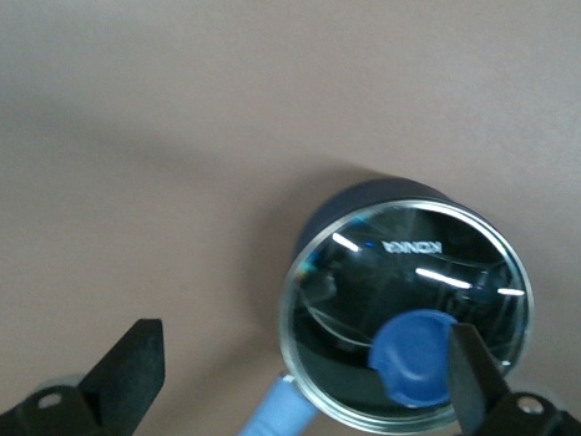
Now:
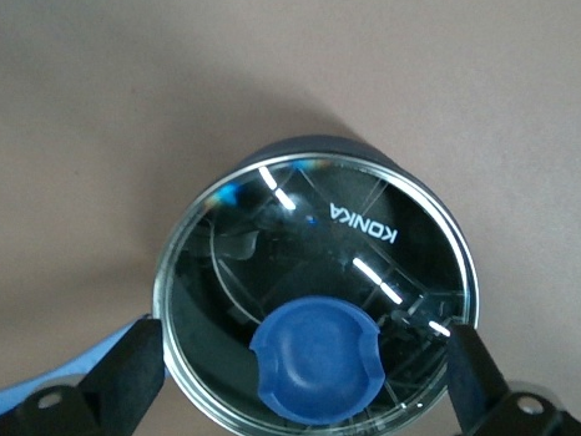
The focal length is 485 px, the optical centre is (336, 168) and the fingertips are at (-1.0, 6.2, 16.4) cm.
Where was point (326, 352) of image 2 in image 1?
[425, 349]
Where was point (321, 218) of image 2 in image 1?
[380, 255]
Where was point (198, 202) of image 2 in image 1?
[292, 278]
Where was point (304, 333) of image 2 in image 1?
[403, 342]
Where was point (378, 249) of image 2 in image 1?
[431, 257]
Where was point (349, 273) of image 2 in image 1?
[418, 284]
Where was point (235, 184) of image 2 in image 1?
[310, 257]
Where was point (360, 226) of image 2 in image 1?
[411, 249]
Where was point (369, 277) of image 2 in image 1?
[434, 278]
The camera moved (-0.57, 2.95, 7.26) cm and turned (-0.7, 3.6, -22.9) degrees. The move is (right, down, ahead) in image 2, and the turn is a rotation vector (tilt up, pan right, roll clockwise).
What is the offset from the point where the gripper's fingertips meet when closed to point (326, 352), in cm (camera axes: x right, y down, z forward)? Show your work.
In image 1: (425, 349)
Lens distortion: small
Corrected for the turn = (425, 349) rotated by (0.7, -3.6, 22.9) degrees = (319, 356)
Shift in x = 319 − 326 = -7 px, too small to triangulate
Estimated depth ≈ 19.9 cm
Right of the camera = (x − centre x) × depth ÷ focal length = (326 − 336) × 19.9 ÷ 485 = -0.4 cm
Down from the camera = (y − centre y) × depth ÷ focal length = (352 − 168) × 19.9 ÷ 485 = 7.5 cm
Offset = (right, down, depth) − fingertips = (-0.4, 7.5, 19.9) − (-1.0, 6.2, 16.4) = (0.6, 1.3, 3.5) cm
Would the fingertips close on that exact spot? no
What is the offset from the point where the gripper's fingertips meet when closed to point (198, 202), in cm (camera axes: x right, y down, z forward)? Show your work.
In image 1: (292, 278)
Lens distortion: small
Corrected for the turn = (292, 278) rotated by (0.7, -3.6, 22.9) degrees = (223, 241)
Shift in y = 241 − 202 = 39 px
Pixels from centre = 241 − 168 = 73 px
Depth = (focal length × move down − pixels from centre × move ahead) ÷ shift = (485 × 2.95 − 73 × 7.26) ÷ 39 = (1430.75 − 529.98) ÷ 39 = 900.77 ÷ 39 = 23.1 cm
Right of the camera = (x − centre x) × depth ÷ focal length = (198 − 336) × 23.1 ÷ 485 = -6.6 cm
Down from the camera = (y − centre y) × depth ÷ focal length = (202 − 168) × 23.1 ÷ 485 = 1.6 cm
Offset = (right, down, depth) − fingertips = (-6.6, 1.6, 23.1) − (-1.0, 6.2, 16.4) = (-5.6, -4.6, 6.7) cm
Would the fingertips close on that exact spot? no
